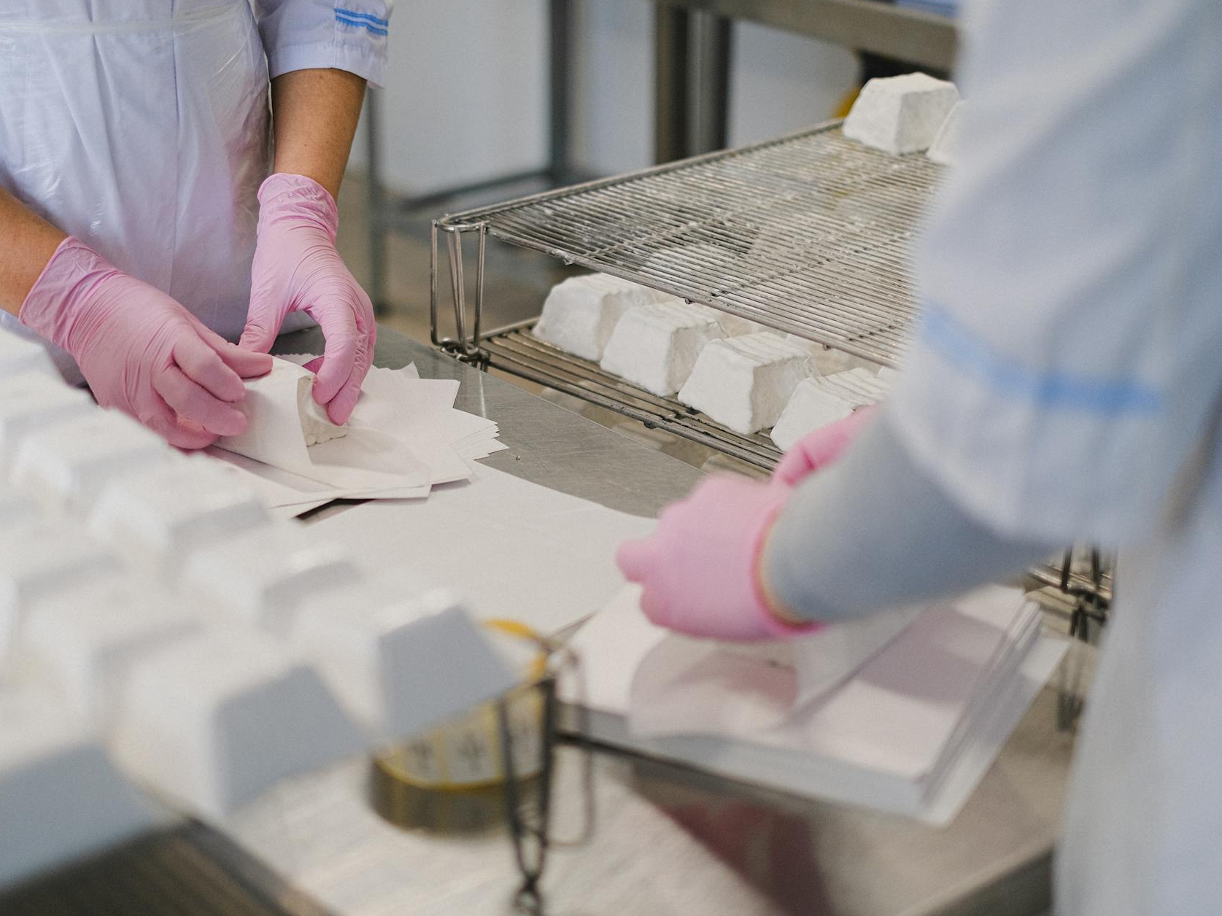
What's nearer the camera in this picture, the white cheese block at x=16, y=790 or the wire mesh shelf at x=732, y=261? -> The nearer one is the white cheese block.
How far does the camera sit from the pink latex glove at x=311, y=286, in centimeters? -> The pink latex glove at x=311, y=286 sits about 132.1 centimeters away.
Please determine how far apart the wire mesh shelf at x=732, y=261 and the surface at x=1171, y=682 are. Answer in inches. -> Just about 22.2 inches.
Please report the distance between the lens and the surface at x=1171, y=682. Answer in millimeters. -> That's 838 millimeters.
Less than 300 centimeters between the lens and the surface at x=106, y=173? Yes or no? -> yes
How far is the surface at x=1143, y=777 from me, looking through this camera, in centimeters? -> 85.2 centimeters.
